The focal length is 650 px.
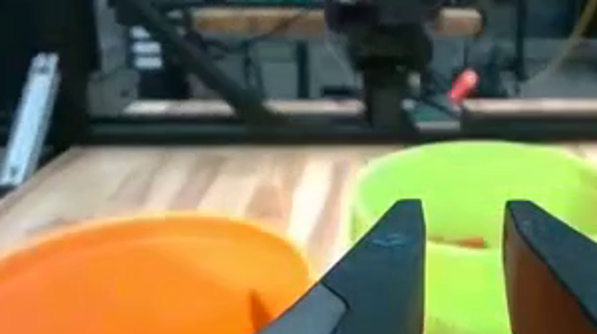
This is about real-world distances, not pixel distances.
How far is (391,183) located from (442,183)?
3.0 centimetres

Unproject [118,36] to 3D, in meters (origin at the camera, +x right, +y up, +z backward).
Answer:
(-0.196, 0.146, -0.761)

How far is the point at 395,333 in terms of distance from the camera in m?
0.064

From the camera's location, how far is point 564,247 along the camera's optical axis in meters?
0.082

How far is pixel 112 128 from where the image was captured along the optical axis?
2.419ft

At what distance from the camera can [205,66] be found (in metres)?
0.696

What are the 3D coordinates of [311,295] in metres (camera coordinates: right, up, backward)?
(0.002, -0.014, -0.074)

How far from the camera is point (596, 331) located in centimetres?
6.5

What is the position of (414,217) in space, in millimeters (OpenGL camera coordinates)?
(17, -8, -96)

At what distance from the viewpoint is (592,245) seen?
0.267 feet

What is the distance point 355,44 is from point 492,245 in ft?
0.897

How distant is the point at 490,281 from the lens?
0.843 feet

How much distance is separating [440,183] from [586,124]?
14.08 inches

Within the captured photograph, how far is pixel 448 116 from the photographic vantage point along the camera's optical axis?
646 mm

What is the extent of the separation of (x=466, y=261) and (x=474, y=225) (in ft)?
0.259

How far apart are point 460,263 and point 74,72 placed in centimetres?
56.8

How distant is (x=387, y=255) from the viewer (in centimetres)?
8.2
